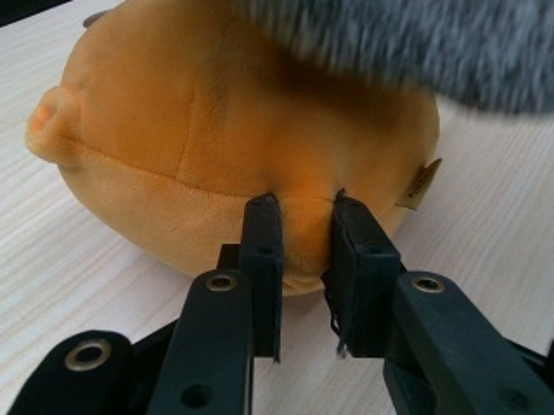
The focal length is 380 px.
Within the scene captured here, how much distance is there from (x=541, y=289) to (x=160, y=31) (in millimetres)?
165

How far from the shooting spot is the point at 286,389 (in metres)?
0.130

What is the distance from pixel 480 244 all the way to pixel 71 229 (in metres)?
0.193

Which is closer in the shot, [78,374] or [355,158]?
[78,374]

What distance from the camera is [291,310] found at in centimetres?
15.0

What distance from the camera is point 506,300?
0.149m

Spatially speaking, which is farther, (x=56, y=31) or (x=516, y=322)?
(x=56, y=31)

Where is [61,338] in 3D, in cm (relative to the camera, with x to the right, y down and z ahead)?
(-8.6, 5.2, 14.6)

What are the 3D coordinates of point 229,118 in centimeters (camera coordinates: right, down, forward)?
(-1.1, -2.1, 9.0)

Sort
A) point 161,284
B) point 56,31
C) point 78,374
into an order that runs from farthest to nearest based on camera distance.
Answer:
point 56,31 → point 161,284 → point 78,374

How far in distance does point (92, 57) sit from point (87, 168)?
28 mm

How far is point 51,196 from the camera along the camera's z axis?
199mm

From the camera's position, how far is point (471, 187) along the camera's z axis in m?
0.190

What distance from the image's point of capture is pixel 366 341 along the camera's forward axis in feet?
0.262

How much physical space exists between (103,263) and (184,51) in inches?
4.65

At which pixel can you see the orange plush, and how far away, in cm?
[350, 134], 9.4 cm

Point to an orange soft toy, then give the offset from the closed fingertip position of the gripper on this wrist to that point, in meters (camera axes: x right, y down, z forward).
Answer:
(232, 137), offset (-0.019, -0.023, -0.022)

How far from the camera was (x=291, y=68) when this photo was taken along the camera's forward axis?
0.086 m

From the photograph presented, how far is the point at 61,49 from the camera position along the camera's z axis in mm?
322
